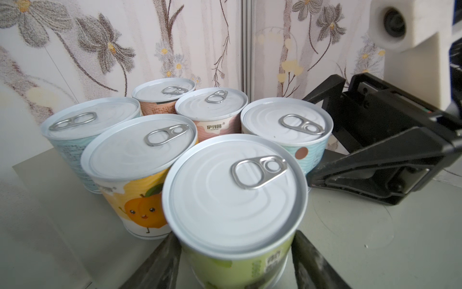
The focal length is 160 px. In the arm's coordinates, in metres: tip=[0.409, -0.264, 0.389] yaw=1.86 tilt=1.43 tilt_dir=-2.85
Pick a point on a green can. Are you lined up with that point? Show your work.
Green can: pixel (234, 194)
Spot straight below the gripper: (234, 235)
Offset right in the image: about 0.001 m
Offset up in the image: about 0.003 m
Image right, in the arm's axes = (cos(yaw), sin(yaw)) = (cos(1.86), sin(1.86)) = (-0.285, 0.958)
Image up, in the arm's axes = (-sin(yaw), cos(yaw)) = (-0.958, -0.285)
Move = offset right * image right + offset up * image up = 0.001 * (-0.285, 0.958) + 0.003 * (-0.958, -0.285) = (-0.003, 0.000) m
Target = tip + move = (0.409, -0.264) + (-0.003, 0.000) = (0.406, -0.264) m
Length of the move = sqrt((-0.003)^2 + 0.000^2) = 0.003 m
Lined up (within 0.02 m)? 0.003 < 0.02, so yes
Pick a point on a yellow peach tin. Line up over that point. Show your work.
Yellow peach tin: pixel (129, 158)
Spot straight below the gripper: (234, 235)
Offset right in the image: about -0.066 m
Offset up in the image: about 0.031 m
Image right, in the arm's axes = (cos(yaw), sin(yaw)) = (cos(1.86), sin(1.86)) = (-0.285, 0.958)
Image up, in the arm's axes = (-sin(yaw), cos(yaw)) = (-0.958, -0.285)
Move = offset right * image right + offset up * image up = -0.066 * (-0.285, 0.958) + 0.031 * (-0.958, -0.285) = (-0.011, -0.072) m
Target = tip + move = (0.409, -0.264) + (-0.011, -0.072) = (0.398, -0.336) m
Length of the move = sqrt((-0.011)^2 + (-0.072)^2) = 0.073 m
Lined up before moving (within 0.02 m)? 0.073 >= 0.02, so no
